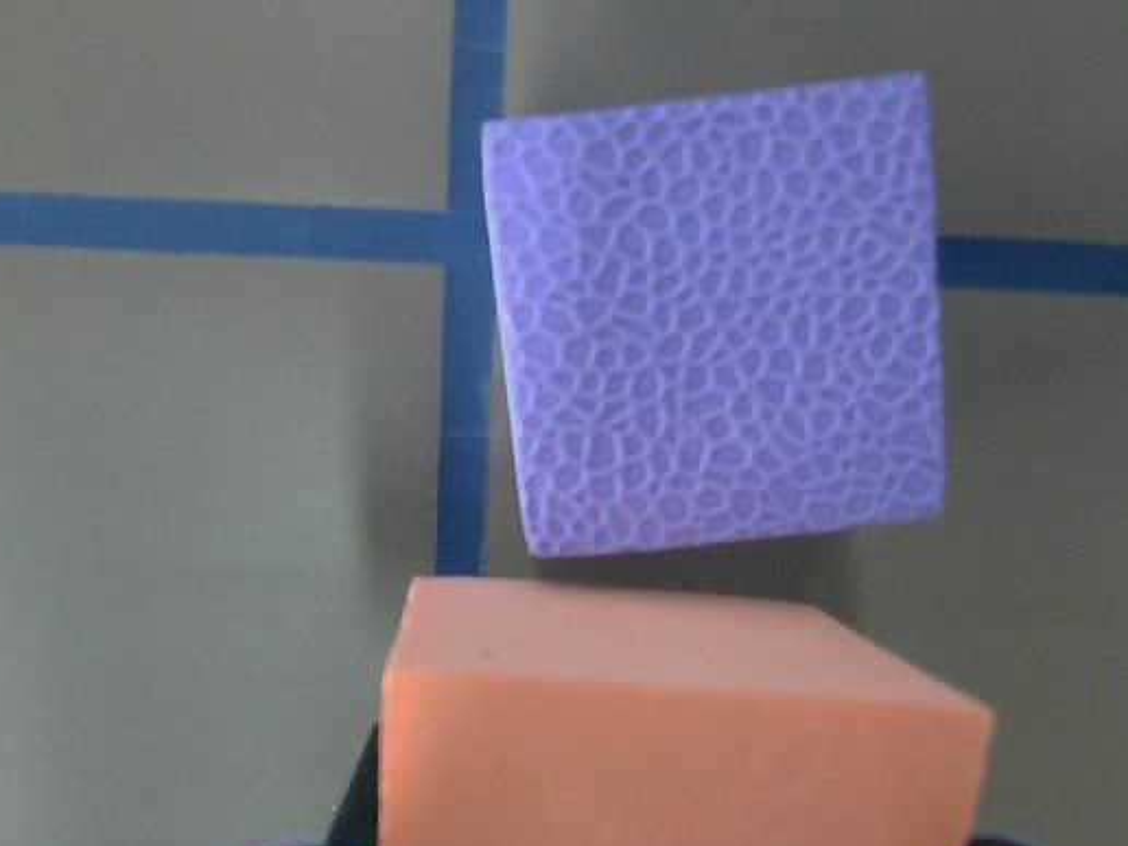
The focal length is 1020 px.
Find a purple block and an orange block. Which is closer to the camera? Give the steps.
Purple block: pixel (715, 263), depth ≈ 13.5 cm
Orange block: pixel (672, 818), depth ≈ 10.9 cm
Depths: 10.9 < 13.5
Closer: orange block
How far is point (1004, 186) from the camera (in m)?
0.196
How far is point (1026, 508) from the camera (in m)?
0.207
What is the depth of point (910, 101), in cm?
13.1
